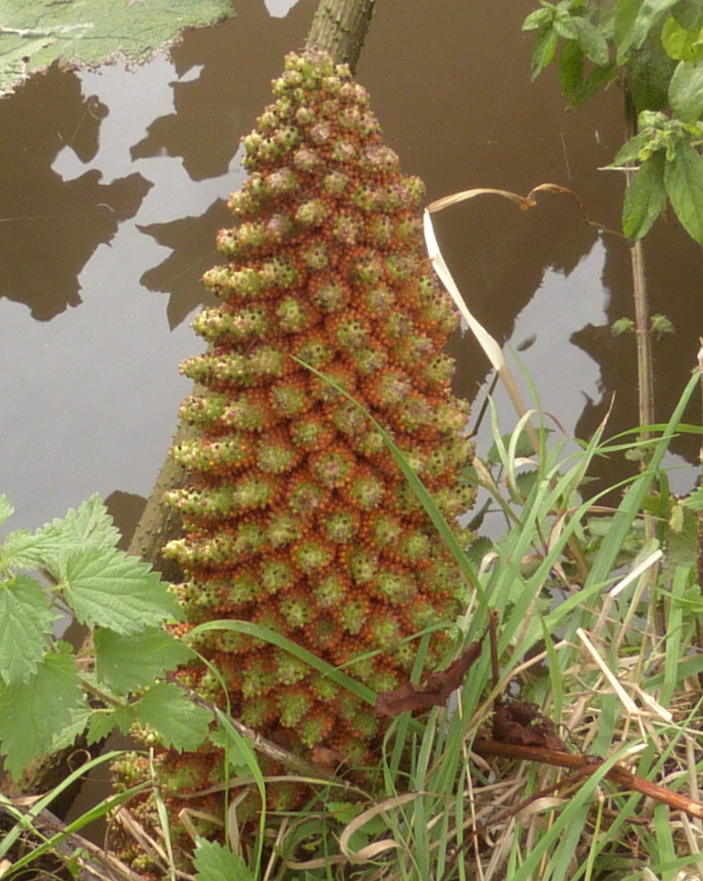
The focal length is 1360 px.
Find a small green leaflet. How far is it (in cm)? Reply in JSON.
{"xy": [117, 591], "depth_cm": 83.8}
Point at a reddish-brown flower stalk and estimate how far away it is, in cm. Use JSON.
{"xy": [302, 438], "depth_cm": 88.6}
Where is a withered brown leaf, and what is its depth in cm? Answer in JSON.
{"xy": [431, 687], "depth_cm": 88.2}
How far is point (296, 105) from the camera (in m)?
0.87
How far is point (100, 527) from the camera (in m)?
0.90
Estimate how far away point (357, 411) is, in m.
0.89
